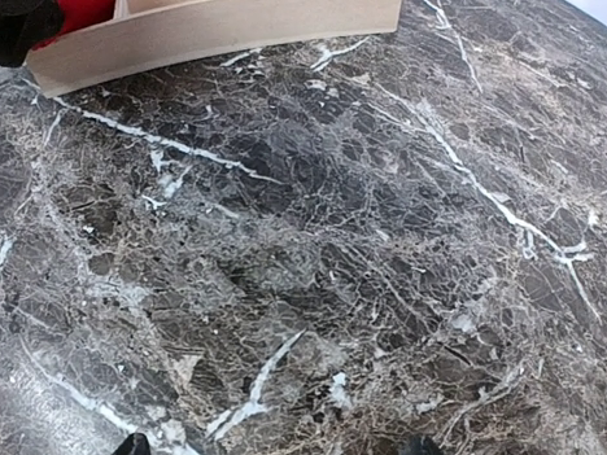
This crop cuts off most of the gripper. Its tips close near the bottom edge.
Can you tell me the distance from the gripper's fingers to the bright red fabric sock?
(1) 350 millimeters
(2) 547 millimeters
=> (1)
